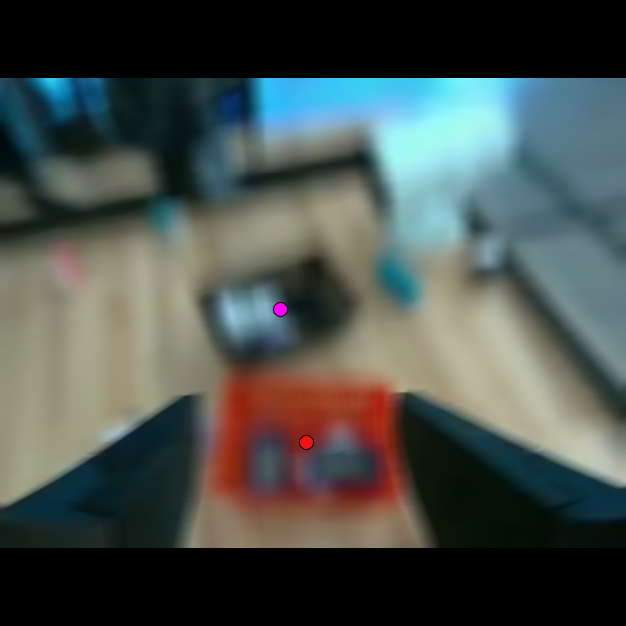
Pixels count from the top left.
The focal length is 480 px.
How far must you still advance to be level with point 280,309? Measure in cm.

43.3

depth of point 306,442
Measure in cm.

46.0

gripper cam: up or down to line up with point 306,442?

down

